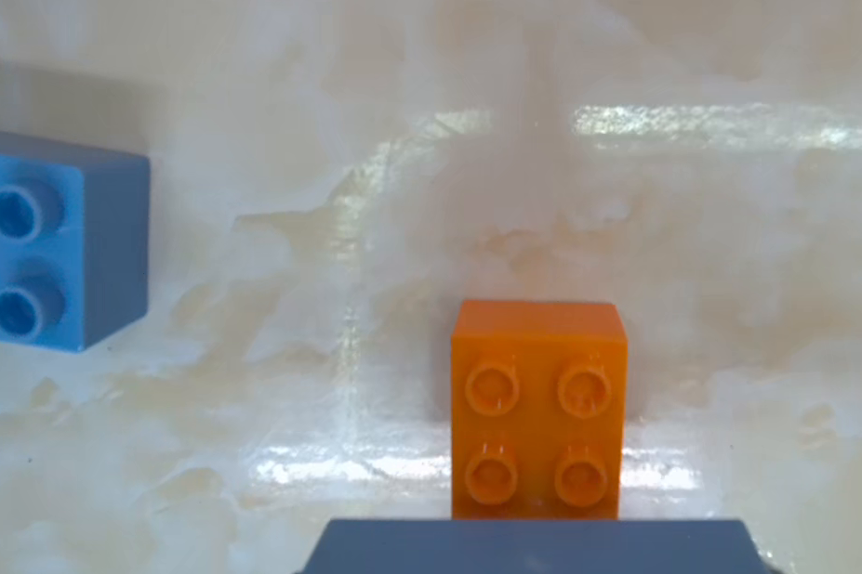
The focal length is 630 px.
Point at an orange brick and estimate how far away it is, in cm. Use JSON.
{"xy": [538, 358], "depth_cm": 11.2}
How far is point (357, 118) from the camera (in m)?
0.123
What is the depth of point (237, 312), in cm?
13.1
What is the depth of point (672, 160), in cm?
12.4
